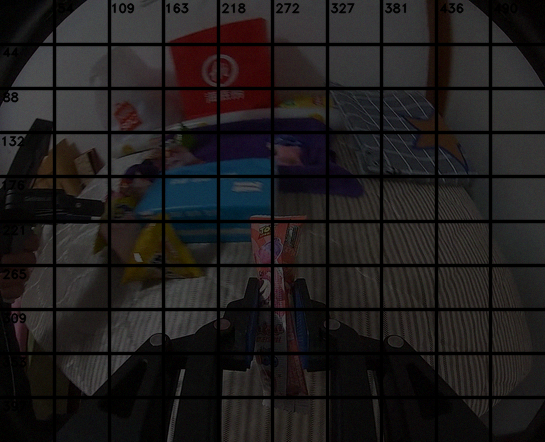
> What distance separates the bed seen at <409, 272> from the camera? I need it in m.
Roughly 0.183 m.
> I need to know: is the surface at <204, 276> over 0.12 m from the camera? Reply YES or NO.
YES
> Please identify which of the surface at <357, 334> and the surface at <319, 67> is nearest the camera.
That would be the surface at <357, 334>.
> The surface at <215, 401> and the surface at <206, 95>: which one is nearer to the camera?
The surface at <215, 401> is closest.
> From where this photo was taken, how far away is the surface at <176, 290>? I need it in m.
Depth: 0.189 m.
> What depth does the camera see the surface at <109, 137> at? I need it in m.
It's 0.574 m away.
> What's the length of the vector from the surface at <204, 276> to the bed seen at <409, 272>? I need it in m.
Straight line: 0.211 m.
